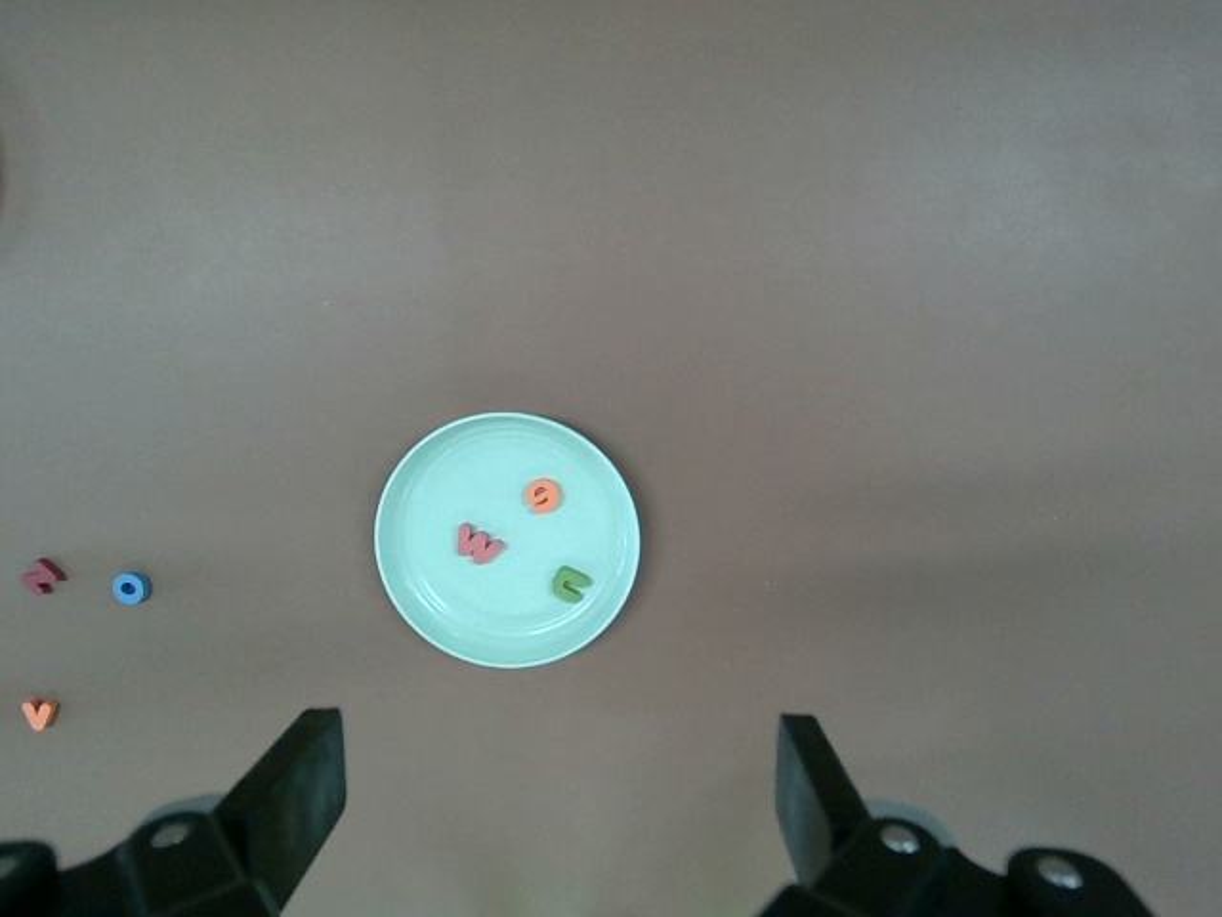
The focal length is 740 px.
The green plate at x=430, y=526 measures 20.0cm across.
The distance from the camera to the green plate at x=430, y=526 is 57.2cm.
